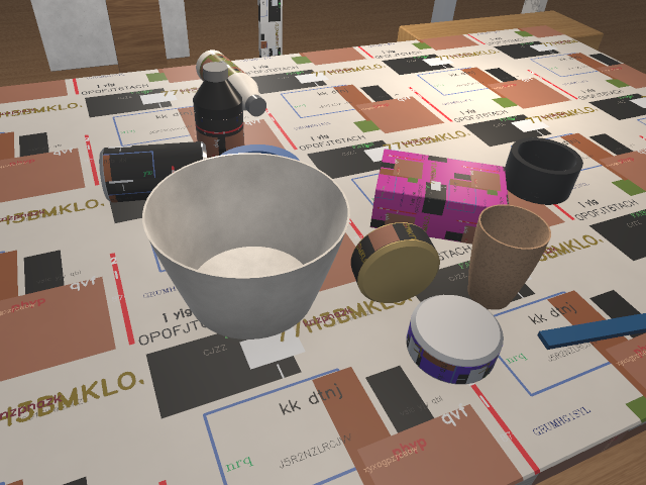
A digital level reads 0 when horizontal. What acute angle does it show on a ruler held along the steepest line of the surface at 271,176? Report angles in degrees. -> 77°
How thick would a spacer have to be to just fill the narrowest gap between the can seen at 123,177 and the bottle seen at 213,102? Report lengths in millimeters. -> 7 mm
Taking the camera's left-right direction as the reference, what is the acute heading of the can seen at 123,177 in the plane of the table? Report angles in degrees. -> 13°
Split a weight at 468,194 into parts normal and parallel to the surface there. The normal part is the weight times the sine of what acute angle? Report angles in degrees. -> 90°
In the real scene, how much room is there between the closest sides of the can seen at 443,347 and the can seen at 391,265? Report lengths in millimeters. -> 21 mm
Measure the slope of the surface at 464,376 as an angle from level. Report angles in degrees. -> 90°
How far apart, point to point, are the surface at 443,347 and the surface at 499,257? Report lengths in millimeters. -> 102 mm
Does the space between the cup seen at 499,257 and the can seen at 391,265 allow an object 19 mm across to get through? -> Yes
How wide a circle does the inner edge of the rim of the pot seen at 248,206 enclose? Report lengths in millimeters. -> 182 mm
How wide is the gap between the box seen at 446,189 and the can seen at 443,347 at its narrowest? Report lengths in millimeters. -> 122 mm
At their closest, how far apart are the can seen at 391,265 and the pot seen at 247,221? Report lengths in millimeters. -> 21 mm
